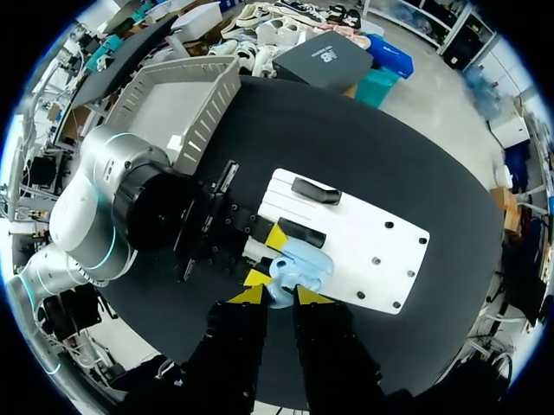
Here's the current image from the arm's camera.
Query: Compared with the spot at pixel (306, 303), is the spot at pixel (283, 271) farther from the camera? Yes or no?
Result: Yes
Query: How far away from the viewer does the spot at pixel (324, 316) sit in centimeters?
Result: 7.7
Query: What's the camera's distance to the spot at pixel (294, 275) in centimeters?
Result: 14.7
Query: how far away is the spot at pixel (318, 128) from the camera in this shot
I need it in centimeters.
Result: 28.2
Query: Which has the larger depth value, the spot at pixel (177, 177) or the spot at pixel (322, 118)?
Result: spot at pixel (322, 118)
